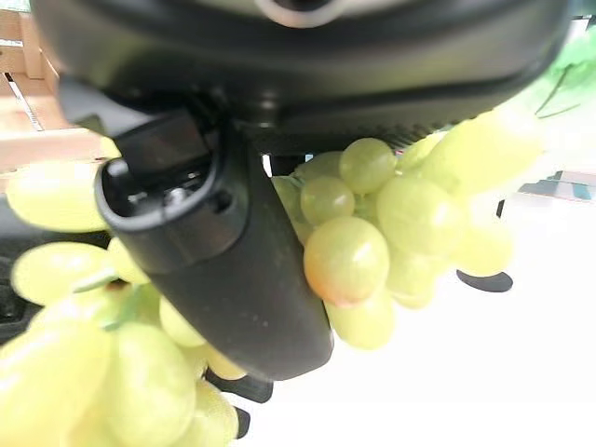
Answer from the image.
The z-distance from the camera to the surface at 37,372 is 6.6 centimeters.
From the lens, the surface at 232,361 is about 9.3 centimeters away.
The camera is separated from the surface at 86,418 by 7.5 centimeters.
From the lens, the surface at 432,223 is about 7.4 centimeters away.
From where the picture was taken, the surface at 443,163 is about 7.9 centimeters away.
